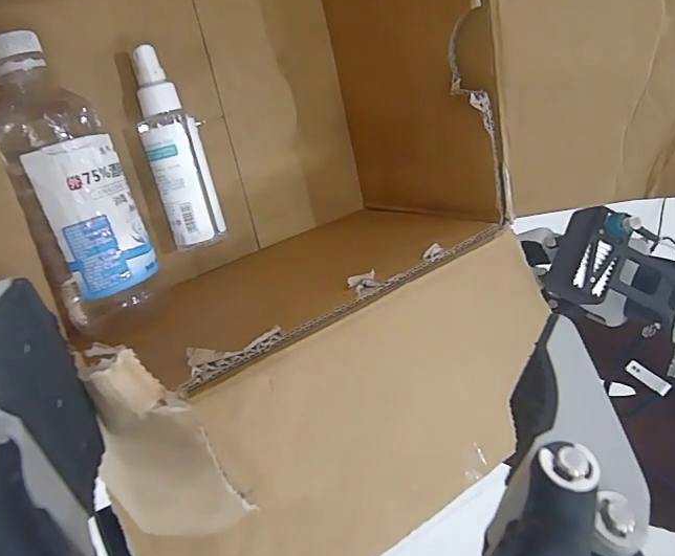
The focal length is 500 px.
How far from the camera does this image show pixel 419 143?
38.9cm

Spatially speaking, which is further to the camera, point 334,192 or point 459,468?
point 334,192

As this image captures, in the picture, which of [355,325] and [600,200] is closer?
[355,325]

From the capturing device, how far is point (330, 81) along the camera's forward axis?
42.7cm

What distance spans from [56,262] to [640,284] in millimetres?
424

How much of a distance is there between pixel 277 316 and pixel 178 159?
0.132 meters

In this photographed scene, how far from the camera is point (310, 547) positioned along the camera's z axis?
0.238m

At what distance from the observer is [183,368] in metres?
0.249

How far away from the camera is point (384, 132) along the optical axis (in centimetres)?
41.3

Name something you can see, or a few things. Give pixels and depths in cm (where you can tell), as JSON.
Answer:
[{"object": "spray bottle", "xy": [173, 157], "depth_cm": 32.8}, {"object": "clear bottle", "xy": [79, 199]}]

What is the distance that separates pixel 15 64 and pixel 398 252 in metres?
0.254

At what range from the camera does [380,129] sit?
1.357ft

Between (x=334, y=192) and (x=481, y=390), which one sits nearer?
(x=481, y=390)

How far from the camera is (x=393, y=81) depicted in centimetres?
38.5

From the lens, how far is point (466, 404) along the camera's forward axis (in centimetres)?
29.5

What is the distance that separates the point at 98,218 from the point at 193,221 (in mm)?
76

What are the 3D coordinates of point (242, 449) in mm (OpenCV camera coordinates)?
(-45, 83, 235)

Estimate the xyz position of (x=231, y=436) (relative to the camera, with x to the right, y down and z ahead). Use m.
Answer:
(-0.051, 0.076, 0.234)
